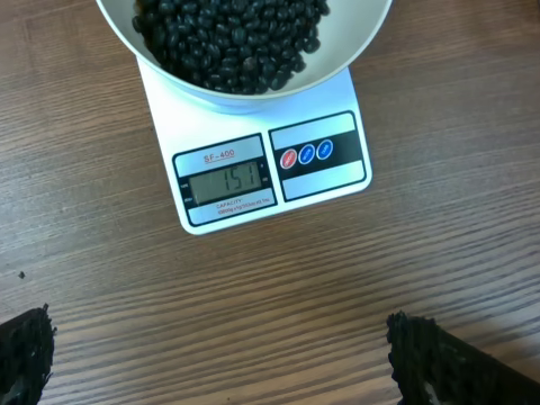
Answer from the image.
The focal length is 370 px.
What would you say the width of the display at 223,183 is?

21 mm

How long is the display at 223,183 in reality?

49 mm

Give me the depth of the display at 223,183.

271 mm

